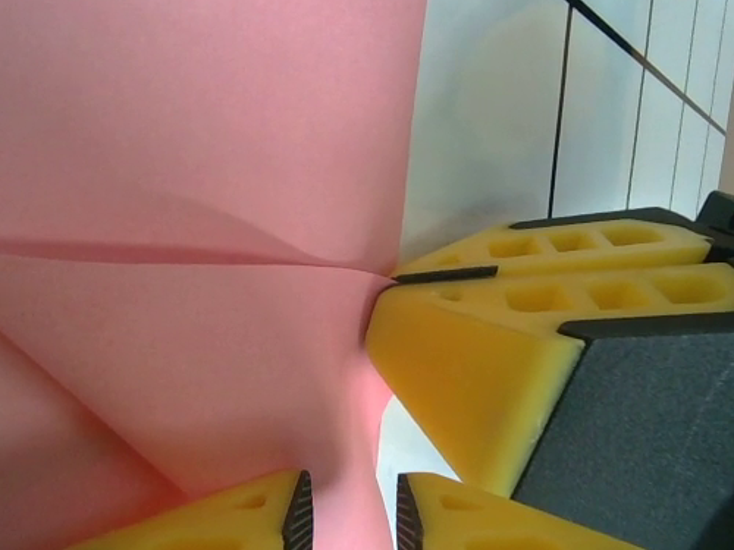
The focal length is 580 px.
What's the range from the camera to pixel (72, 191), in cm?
7.0 centimetres

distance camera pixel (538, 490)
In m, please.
0.094 metres

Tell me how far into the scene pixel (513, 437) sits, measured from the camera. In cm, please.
9.1 centimetres

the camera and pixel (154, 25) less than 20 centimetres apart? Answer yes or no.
yes

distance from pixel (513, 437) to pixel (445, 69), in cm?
8.4 centimetres

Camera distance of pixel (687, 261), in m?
0.112 metres

